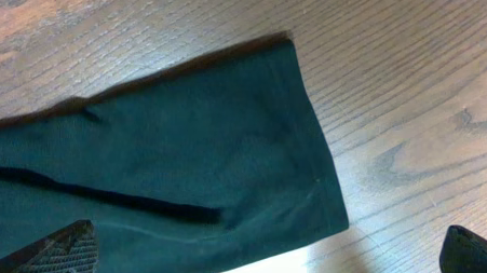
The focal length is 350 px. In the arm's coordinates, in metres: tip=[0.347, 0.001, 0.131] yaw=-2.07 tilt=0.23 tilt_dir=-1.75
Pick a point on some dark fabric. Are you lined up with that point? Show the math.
Dark fabric: at (189, 162)
Spot straight below the gripper: (221, 102)
Error right in the image ≈ -0.023 m
Error up in the image ≈ -0.041 m
Image right, in the arm's axes = (cos(yaw), sin(yaw)) = (cos(-2.07), sin(-2.07)) = (-0.479, -0.878)
Image up, in the arm's axes = (-sin(yaw), cos(yaw)) = (0.878, -0.479)
Move = error right × image right + error up × image up = -0.023 × (-0.479, -0.878) + (-0.041) × (0.878, -0.479) = (-0.025, 0.040) m
New position = tip + move = (0.347, 0.001) + (-0.025, 0.040) = (0.322, 0.041) m
Length of the move = √((-0.025)² + 0.040²) = 0.047 m
Lined up (within 0.02 m)? 0.047 ≥ 0.02, so no
